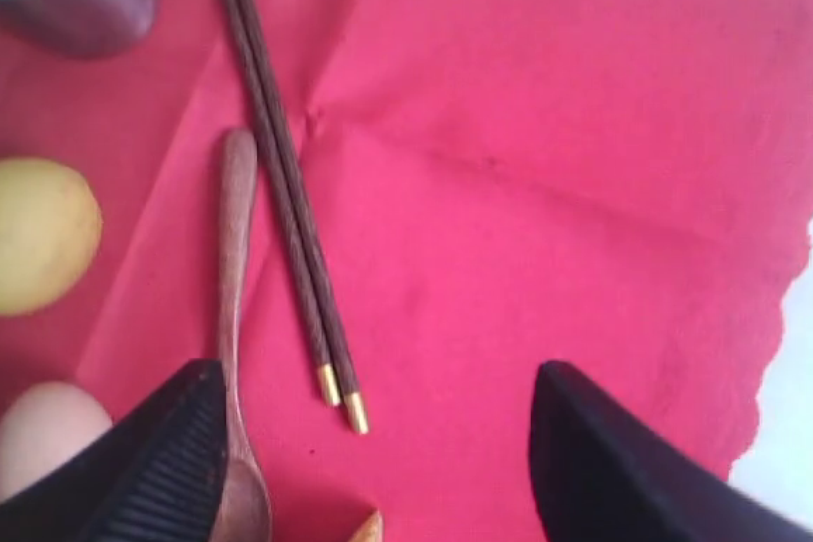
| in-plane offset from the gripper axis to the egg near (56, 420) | 4.3 in left, 3.0 in down |
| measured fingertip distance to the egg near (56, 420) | 6.6 in |
